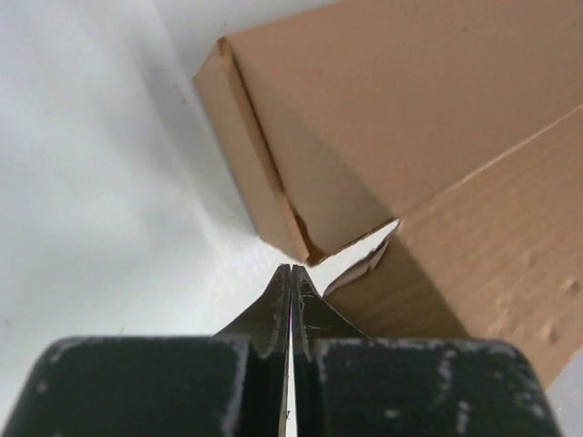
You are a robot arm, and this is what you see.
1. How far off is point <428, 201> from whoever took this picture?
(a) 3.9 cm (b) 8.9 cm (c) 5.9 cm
b
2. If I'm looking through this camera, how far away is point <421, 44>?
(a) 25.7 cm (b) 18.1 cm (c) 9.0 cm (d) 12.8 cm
d
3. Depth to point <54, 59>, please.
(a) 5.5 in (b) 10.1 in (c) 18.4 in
a
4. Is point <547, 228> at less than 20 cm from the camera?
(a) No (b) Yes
b
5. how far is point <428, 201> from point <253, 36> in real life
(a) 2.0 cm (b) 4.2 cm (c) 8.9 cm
c
